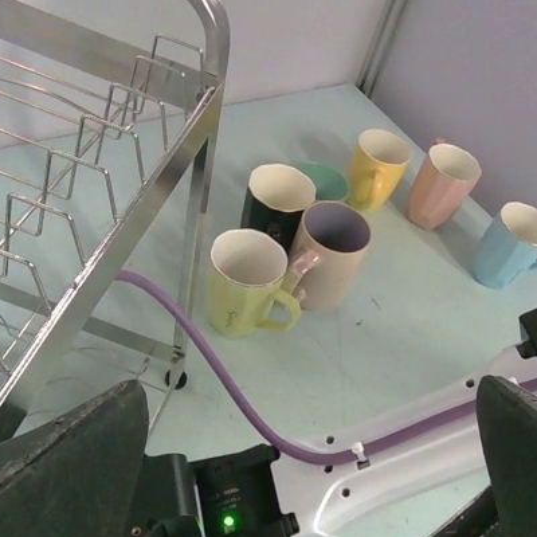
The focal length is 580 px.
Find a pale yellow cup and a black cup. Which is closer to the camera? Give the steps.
Pale yellow cup: pixel (380, 157), depth ≈ 84.9 cm
Black cup: pixel (281, 189), depth ≈ 71.8 cm
Compare the depths: 71.8 < 84.9
Closer: black cup
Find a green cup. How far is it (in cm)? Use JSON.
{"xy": [333, 177], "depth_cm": 83.1}
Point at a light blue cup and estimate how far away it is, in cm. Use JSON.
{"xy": [518, 236], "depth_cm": 76.3}
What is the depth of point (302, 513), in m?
0.344
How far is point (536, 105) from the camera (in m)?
0.887
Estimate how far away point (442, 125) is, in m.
1.034
